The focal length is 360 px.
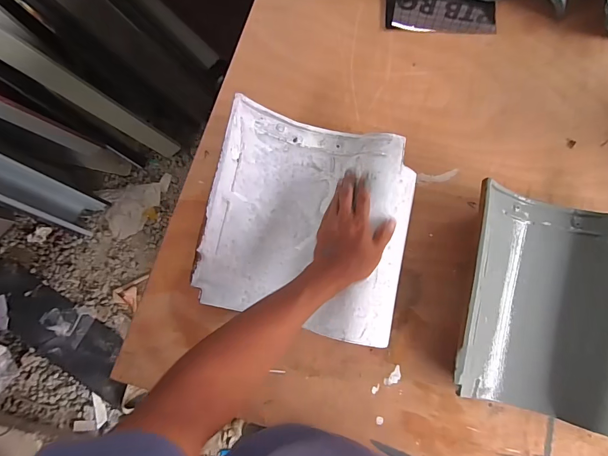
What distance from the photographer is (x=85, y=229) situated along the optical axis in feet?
4.622

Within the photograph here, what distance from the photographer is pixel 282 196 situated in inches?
22.96

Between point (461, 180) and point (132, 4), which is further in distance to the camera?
point (132, 4)

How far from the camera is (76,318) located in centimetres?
136.8

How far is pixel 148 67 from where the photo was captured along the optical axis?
134.2 cm

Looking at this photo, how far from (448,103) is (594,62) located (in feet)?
0.890

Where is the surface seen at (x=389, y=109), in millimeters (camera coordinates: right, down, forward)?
(154, -211, 632)

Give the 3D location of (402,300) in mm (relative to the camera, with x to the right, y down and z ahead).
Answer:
(159, 115, 568)

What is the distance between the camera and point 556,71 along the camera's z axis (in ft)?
2.013

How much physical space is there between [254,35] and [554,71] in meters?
0.537

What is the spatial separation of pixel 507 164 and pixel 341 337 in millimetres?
398

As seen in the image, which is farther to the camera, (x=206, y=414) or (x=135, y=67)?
(x=135, y=67)

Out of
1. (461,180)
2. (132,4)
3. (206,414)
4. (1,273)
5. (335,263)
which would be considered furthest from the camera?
(1,273)

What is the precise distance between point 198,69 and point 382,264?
3.949 ft

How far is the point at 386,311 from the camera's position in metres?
0.533

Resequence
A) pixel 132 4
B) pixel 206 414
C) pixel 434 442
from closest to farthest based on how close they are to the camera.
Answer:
1. pixel 206 414
2. pixel 434 442
3. pixel 132 4

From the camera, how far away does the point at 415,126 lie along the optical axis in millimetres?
622

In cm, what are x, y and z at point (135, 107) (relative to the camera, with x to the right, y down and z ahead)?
(-63.1, -45.3, 138.9)

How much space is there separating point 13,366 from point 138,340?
1.159 m

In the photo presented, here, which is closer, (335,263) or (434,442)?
(335,263)

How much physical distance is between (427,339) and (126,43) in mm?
1362

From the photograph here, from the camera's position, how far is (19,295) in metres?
1.381

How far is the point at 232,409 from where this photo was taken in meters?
0.349
